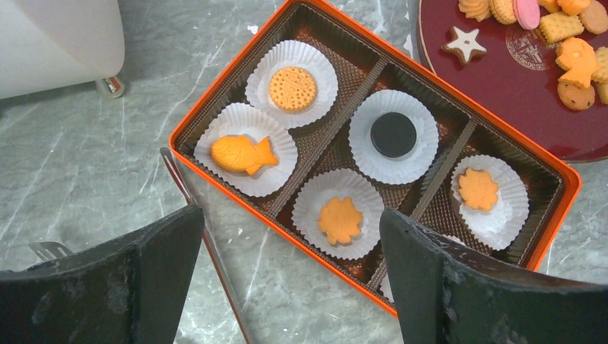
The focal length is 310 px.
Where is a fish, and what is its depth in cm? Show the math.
Pixel: (239, 155)
Endpoints: (211, 152), (276, 158)
Size in the image = √((276 - 211)² + (158 - 152)²) = 65 px
Physical size ≈ 6.2 cm
Distance from the camera = focal length × physical size / size in the image = 310 × 6.2 / 65 = 29.6 cm
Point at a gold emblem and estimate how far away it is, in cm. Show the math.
Pixel: (526, 48)
Endpoints: (506, 43), (554, 54)
Size in the image = √((554 - 506)² + (54 - 43)²) = 49 px
Physical size ≈ 5.8 cm
Distance from the camera = focal length × physical size / size in the image = 310 × 5.8 / 49 = 36.7 cm
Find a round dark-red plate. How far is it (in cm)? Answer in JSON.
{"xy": [507, 80], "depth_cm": 35.1}
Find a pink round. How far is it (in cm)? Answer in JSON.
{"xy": [526, 16], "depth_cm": 34.9}
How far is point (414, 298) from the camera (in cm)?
10.2
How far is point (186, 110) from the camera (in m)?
0.322
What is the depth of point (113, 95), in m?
0.315
